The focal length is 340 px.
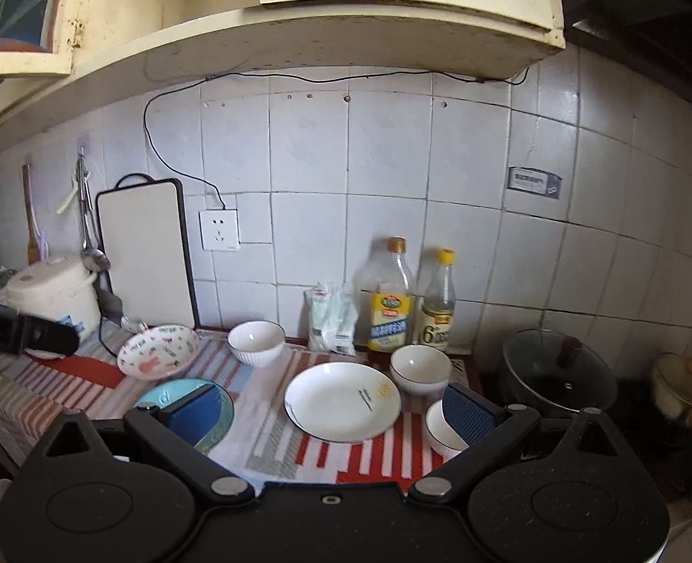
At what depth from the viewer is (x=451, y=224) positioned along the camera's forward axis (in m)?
0.603

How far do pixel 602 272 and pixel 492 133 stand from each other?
0.375m

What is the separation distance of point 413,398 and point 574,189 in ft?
1.660

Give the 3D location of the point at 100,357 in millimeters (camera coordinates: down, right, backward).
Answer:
(163, -564, -625)

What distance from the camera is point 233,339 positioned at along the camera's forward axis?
65.2cm

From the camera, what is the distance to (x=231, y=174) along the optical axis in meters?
0.618

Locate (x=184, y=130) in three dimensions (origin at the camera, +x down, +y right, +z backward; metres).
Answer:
(-0.311, -0.317, -0.586)

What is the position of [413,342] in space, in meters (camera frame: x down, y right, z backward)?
(0.122, 0.137, -0.674)

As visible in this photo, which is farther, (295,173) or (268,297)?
(268,297)

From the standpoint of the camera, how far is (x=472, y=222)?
23.38 inches

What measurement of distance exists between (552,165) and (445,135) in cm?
21.2

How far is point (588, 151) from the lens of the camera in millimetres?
502

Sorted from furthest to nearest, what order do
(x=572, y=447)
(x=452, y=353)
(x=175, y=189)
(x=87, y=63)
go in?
1. (x=452, y=353)
2. (x=175, y=189)
3. (x=87, y=63)
4. (x=572, y=447)

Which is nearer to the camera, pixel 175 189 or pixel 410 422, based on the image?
pixel 410 422

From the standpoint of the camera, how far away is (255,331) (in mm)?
685

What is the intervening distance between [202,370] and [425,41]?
67.4cm

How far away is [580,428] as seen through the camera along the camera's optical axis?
68mm

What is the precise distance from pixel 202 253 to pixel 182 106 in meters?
0.321

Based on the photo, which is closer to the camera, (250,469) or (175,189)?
(250,469)

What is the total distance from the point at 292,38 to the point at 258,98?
0.714ft

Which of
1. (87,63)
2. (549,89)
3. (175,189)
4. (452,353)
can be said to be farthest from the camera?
(452,353)

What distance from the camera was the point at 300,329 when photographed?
745 mm

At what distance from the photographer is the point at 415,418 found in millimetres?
540
